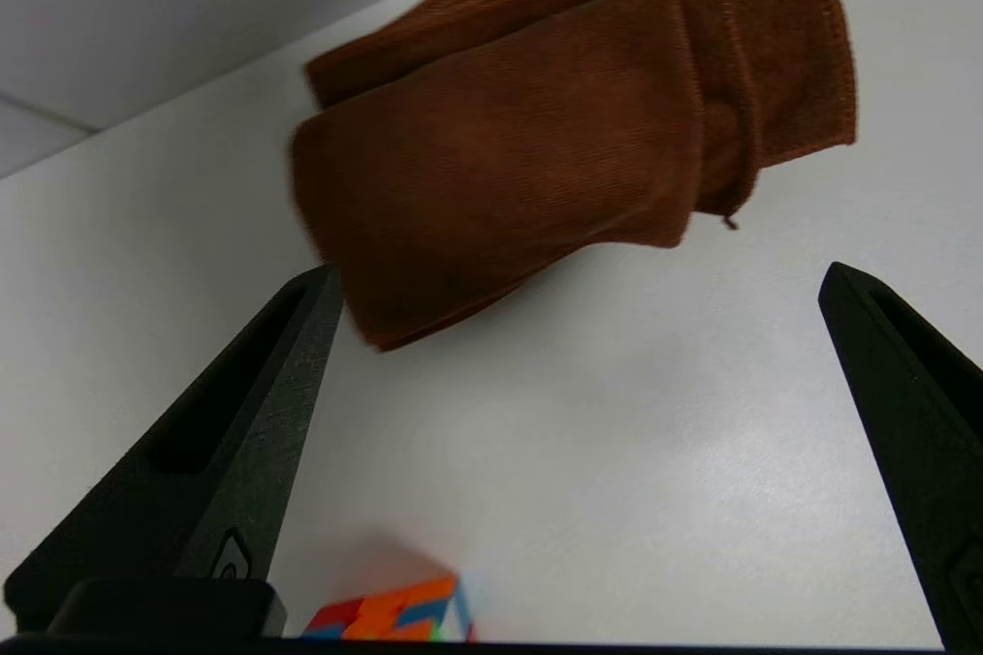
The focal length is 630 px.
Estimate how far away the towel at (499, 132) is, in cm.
17.3
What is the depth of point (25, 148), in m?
0.242
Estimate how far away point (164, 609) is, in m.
0.061
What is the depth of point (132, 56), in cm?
22.0
